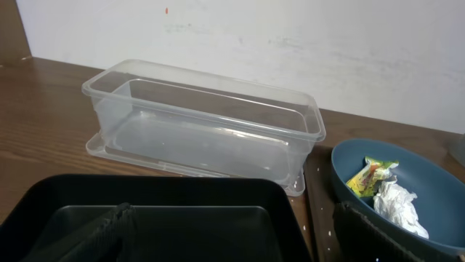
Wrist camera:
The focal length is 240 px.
Input: Would you say the bowl near column 423, row 178 is left or right of the gripper?
(A) left (B) right
Output: (B) right
Input: Sideways move to line up with the black tray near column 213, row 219, please.
(A) right: 2.4 cm (B) left: 2.4 cm
Output: (B) left: 2.4 cm
Input: How much should the hand move up or down, in its own frame, to line up with the black tray?
(A) up: 14.7 cm (B) down: 14.7 cm
Output: (B) down: 14.7 cm
